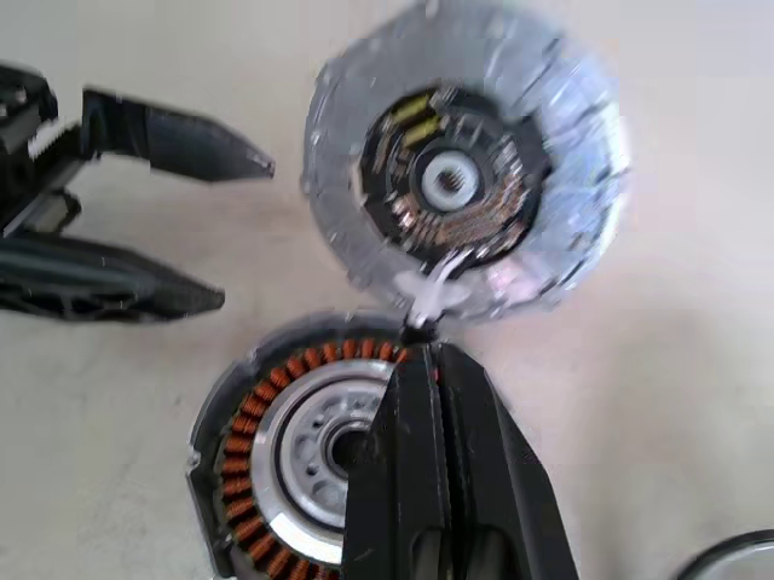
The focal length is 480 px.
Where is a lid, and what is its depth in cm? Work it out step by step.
Position in the image: (463, 127)
Edges: (304, 141), (625, 180)
Size in pixels = sqrt((625 - 304)**2 + (180 - 141)**2) = 323 px
Physical size ~ 8.8 cm
Distance = focal length * physical size / size in pixels = 480 * 8.8 / 323 = 13.1 cm
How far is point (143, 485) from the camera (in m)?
0.141
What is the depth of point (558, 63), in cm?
11.1
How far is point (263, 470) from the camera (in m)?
0.126
